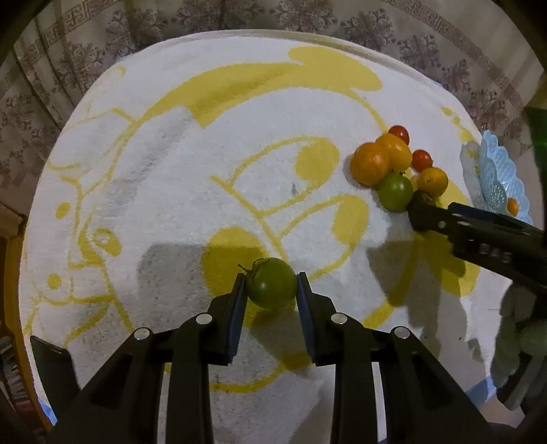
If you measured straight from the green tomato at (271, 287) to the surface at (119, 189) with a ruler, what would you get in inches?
6.1 inches
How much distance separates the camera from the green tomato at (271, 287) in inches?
4.3 inches
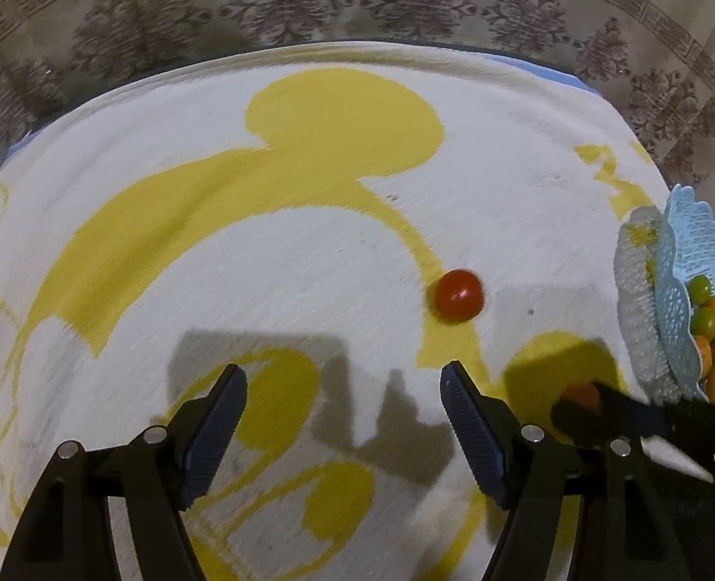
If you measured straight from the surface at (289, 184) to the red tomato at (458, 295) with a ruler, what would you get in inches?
4.8 inches
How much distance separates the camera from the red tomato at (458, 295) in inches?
6.4 inches
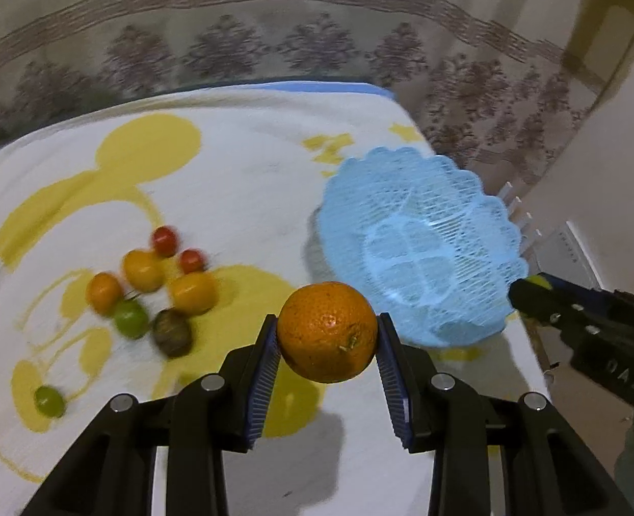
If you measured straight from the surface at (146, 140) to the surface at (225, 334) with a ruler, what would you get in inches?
11.0 inches
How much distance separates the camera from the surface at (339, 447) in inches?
8.7 inches
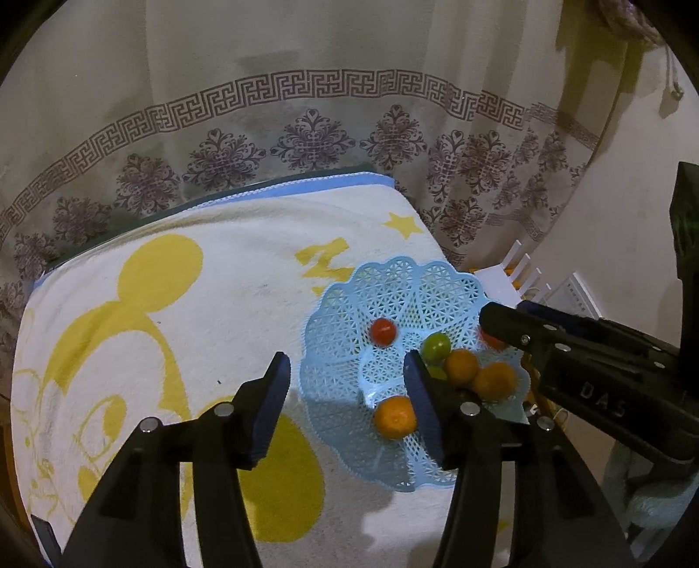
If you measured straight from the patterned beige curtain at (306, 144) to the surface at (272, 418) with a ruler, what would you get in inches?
17.2 inches
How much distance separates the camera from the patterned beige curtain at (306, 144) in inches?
16.2 inches
